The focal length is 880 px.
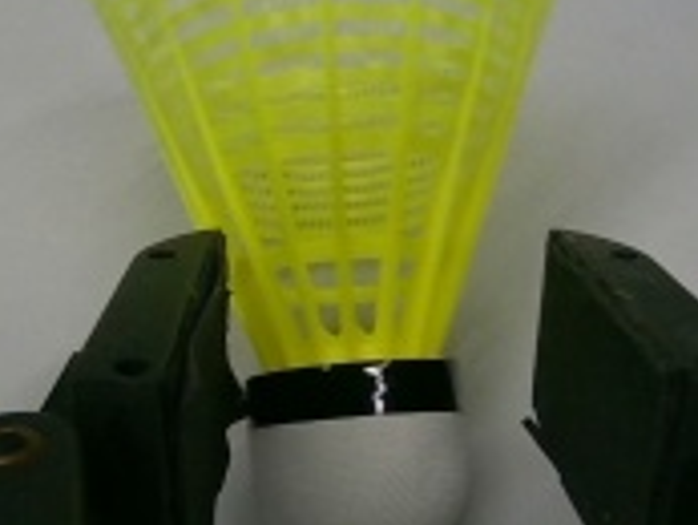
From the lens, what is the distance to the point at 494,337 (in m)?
0.130

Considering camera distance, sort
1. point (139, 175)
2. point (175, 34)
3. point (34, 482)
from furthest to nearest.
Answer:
point (139, 175) → point (175, 34) → point (34, 482)

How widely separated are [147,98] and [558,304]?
5.0cm

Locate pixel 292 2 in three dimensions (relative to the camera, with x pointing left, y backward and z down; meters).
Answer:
(0.005, -0.085, -0.025)

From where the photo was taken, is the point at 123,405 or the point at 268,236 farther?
the point at 268,236

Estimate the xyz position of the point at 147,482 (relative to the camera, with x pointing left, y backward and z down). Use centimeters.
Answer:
(1.7, -7.1, 1.8)

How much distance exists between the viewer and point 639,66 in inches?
6.15

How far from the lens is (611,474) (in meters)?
0.083

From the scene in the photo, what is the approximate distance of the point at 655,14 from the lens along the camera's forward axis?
16.2 centimetres

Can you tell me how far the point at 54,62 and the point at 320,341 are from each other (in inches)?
3.60

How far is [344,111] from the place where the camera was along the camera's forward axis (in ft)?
0.285

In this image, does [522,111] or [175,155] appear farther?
[522,111]

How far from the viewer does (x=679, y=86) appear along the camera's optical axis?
0.154 meters

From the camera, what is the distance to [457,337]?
0.130 metres

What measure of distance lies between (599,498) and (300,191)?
0.140 feet

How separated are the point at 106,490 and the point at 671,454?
47 millimetres

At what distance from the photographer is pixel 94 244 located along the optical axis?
137 mm

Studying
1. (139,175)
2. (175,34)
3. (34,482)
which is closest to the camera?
(34,482)

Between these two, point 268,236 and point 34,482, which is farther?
point 268,236

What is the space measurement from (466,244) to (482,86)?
1.6 centimetres

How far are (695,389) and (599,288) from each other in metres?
0.018

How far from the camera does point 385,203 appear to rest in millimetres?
89

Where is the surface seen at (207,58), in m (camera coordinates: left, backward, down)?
(0.014, -0.087, -0.020)
